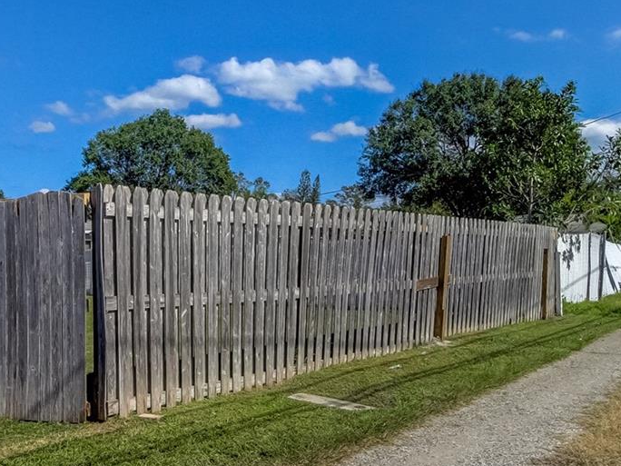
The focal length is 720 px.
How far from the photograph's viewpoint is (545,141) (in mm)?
20315

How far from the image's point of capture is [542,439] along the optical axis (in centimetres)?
572

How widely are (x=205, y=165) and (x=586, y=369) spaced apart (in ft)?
141

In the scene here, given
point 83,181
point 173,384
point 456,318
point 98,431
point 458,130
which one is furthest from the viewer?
point 83,181

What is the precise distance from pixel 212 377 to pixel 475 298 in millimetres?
6933

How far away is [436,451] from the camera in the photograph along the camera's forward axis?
17.5 feet

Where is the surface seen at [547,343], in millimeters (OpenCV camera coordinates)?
(3538, 1649, 11180)

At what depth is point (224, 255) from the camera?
720 centimetres

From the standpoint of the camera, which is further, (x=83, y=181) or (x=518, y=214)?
(x=83, y=181)

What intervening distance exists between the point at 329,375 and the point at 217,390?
1627mm

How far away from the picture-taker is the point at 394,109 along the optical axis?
37.6 m

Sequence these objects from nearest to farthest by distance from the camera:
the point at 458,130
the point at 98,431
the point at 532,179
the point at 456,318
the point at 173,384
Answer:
1. the point at 98,431
2. the point at 173,384
3. the point at 456,318
4. the point at 532,179
5. the point at 458,130

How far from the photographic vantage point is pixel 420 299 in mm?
11085

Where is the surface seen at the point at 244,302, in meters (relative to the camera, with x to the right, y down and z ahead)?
(-0.70, 0.71, 7.50)

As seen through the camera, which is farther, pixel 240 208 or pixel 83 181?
pixel 83 181

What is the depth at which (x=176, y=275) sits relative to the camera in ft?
21.6

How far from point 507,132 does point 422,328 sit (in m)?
12.2

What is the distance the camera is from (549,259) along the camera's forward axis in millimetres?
16305

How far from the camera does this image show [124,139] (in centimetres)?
4828

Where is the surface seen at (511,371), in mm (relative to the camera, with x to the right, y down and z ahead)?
(2316, 1599, 8615)

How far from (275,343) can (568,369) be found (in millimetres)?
3631

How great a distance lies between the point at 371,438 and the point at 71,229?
2913 millimetres

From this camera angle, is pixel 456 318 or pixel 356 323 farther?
pixel 456 318
